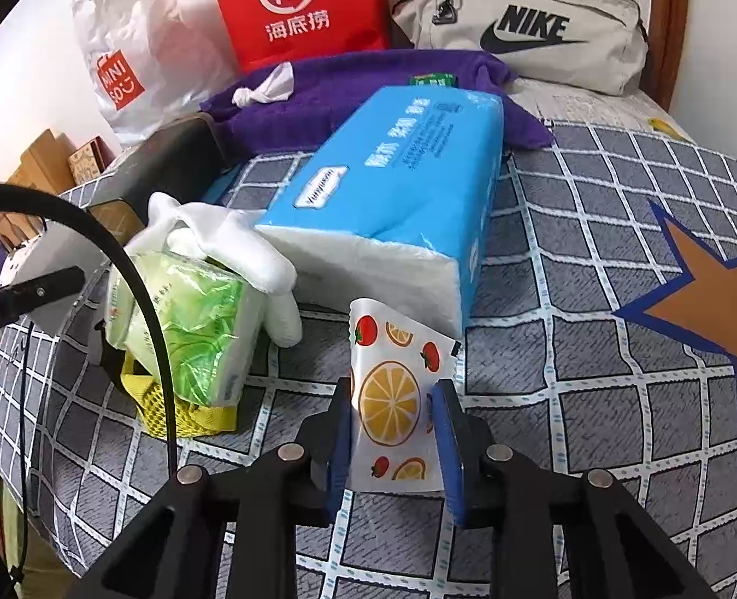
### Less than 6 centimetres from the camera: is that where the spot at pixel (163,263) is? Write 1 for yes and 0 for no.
0

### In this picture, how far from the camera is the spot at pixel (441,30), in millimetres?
315 millimetres

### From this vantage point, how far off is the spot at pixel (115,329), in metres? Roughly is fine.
0.12 metres

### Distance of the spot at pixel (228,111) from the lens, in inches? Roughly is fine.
14 inches

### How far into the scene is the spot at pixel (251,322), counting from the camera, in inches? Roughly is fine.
5 inches

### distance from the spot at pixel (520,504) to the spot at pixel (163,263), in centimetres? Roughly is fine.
15 centimetres

